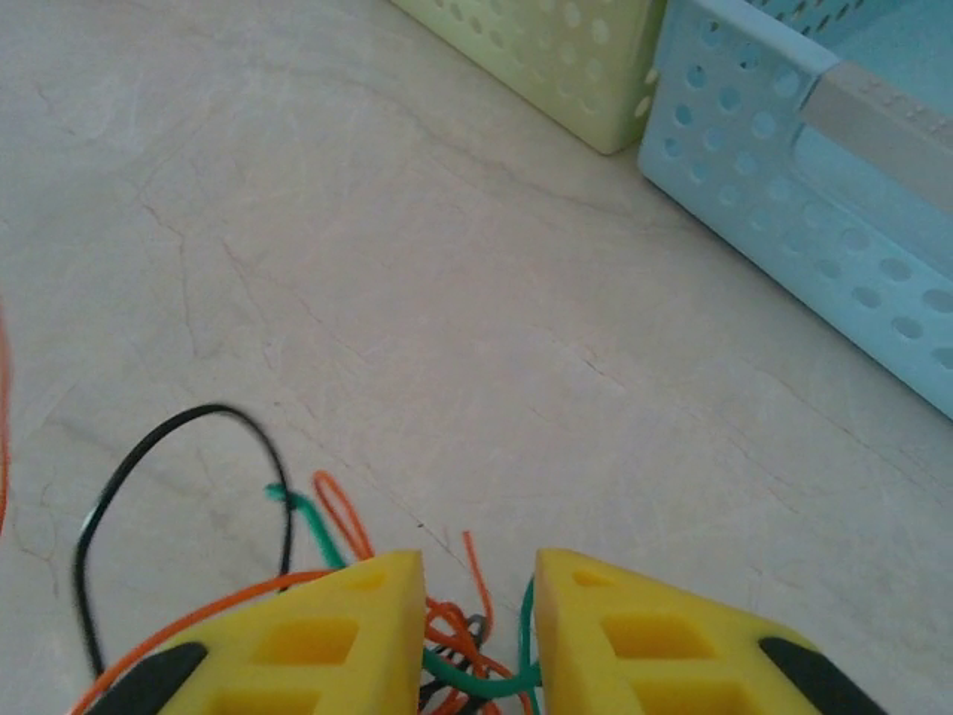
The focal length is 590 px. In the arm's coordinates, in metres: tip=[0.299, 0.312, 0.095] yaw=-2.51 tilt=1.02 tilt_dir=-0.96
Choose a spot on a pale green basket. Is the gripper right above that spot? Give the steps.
Pale green basket: at (577, 55)
Spot straight below the gripper: (469, 636)
Offset right in the image ≈ 0.043 m
Offset up in the image ≈ 0.205 m
Image right, in the arm's axes = (cos(yaw), sin(yaw)) = (cos(-2.51), sin(-2.51)) = (-0.807, -0.590)
Image up, in the arm's axes = (-sin(yaw), cos(yaw)) = (0.590, -0.807)
Move = offset right × image right + offset up × image up = 0.043 × (-0.807, -0.590) + 0.205 × (0.590, -0.807) = (0.086, -0.191) m
Target = tip + move = (0.299, 0.312) + (0.086, -0.191) = (0.385, 0.121) m
Length of the move = √(0.086² + (-0.191)²) = 0.209 m
Lined up (within 0.02 m)? 0.209 ≥ 0.02, so no
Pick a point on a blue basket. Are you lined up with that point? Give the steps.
Blue basket: at (785, 137)
Spot straight below the gripper: (469, 636)
Offset right in the image ≈ 0.097 m
Offset up in the image ≈ 0.132 m
Image right, in the arm's axes = (cos(yaw), sin(yaw)) = (cos(-2.51), sin(-2.51)) = (-0.807, -0.590)
Image up, in the arm's axes = (-sin(yaw), cos(yaw)) = (0.590, -0.807)
Move = offset right × image right + offset up × image up = 0.097 × (-0.807, -0.590) + 0.132 × (0.590, -0.807) = (0.000, -0.164) m
Target = tip + move = (0.299, 0.312) + (0.000, -0.164) = (0.299, 0.148) m
Length of the move = √(0.000² + (-0.164)²) = 0.164 m
Lined up (within 0.02 m)? 0.164 ≥ 0.02, so no
